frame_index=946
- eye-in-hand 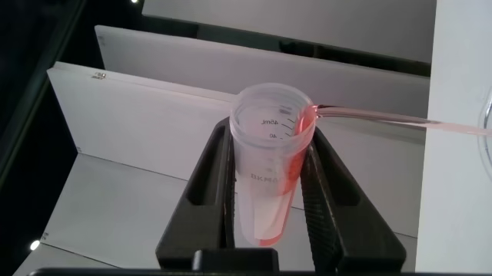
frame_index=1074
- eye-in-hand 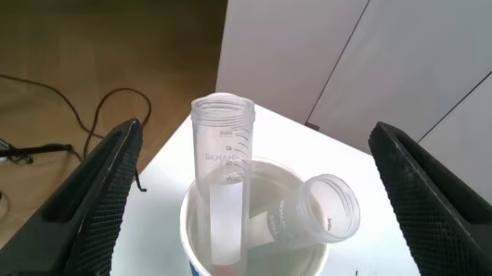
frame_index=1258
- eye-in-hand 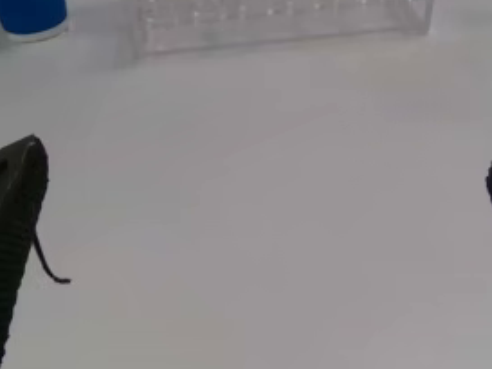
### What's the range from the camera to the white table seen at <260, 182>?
343 millimetres, roughly.

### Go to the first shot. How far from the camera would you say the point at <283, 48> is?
It's roughly 1400 millimetres from the lens.

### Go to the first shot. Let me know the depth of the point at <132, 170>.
That's 1173 millimetres.

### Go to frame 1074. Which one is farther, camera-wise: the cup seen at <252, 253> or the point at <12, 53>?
That's the point at <12, 53>.

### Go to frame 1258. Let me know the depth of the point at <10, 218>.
97 millimetres or so.

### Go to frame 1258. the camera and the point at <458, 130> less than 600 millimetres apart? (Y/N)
Y.

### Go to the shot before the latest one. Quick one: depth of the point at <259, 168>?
The camera is 170 millimetres from the point at <259, 168>.

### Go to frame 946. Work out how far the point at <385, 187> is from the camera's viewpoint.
The depth is 857 millimetres.

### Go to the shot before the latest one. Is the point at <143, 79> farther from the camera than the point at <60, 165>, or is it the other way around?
The point at <143, 79> is further away.

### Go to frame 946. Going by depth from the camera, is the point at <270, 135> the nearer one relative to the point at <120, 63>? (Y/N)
Y.

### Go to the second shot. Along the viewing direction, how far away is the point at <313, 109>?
Somewhere near 1182 millimetres.

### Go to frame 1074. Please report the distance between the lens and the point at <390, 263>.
The depth is 248 millimetres.

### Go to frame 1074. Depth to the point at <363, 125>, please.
1165 millimetres or so.

